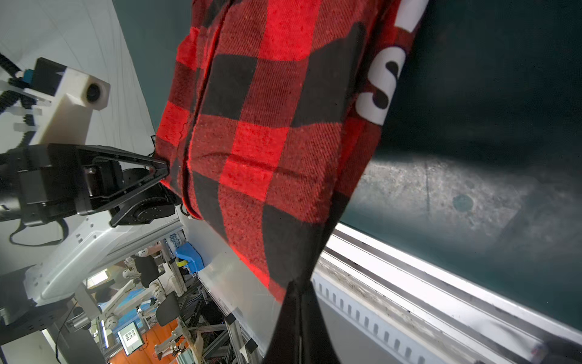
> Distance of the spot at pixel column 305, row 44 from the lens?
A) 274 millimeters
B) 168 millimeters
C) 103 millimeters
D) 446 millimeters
C) 103 millimeters
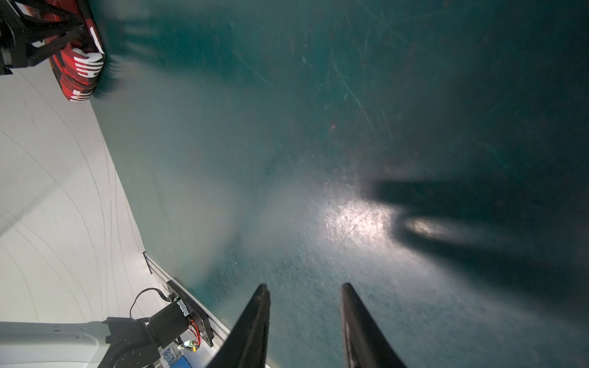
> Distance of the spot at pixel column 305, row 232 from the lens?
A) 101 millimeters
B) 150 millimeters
B) 150 millimeters
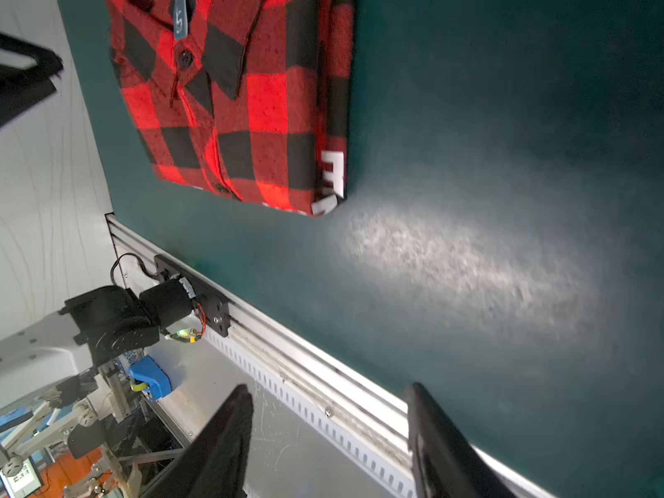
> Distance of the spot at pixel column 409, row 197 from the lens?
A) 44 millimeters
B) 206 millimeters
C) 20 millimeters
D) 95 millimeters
B) 206 millimeters
